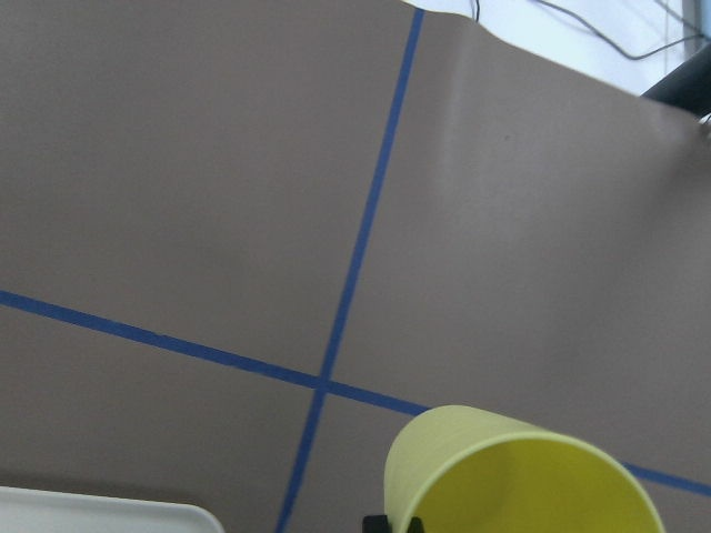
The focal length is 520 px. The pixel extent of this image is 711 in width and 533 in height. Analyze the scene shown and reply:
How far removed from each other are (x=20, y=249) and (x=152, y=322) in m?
0.110

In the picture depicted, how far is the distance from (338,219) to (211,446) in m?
0.224

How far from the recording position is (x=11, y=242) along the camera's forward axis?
1.267 ft

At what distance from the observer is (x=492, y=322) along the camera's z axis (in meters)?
0.514

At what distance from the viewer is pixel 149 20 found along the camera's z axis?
0.472m

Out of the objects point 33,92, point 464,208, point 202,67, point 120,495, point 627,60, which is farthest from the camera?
point 627,60

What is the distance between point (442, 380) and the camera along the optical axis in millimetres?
479

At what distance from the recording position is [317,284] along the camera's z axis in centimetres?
46.1

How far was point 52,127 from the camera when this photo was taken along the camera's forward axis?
419mm

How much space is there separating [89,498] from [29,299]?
0.491ft

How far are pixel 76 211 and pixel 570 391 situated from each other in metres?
0.485

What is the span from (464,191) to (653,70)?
0.570 metres

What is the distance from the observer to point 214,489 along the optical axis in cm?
39.0

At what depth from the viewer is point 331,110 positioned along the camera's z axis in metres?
0.513

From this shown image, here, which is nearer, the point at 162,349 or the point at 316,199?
the point at 162,349

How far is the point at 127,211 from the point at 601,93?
57.4 cm

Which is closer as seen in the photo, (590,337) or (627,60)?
(590,337)

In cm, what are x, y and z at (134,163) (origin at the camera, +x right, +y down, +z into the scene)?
(-18.6, -8.9, 43.4)

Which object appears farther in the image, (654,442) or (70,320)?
(654,442)

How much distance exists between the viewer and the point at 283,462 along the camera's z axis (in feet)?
1.353

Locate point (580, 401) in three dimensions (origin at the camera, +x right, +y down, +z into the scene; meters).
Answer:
(0.229, 0.135, 0.526)

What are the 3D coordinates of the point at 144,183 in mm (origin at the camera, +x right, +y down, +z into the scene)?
(-176, -72, 432)

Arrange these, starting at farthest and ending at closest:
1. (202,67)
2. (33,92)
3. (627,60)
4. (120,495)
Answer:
(627,60), (202,67), (33,92), (120,495)
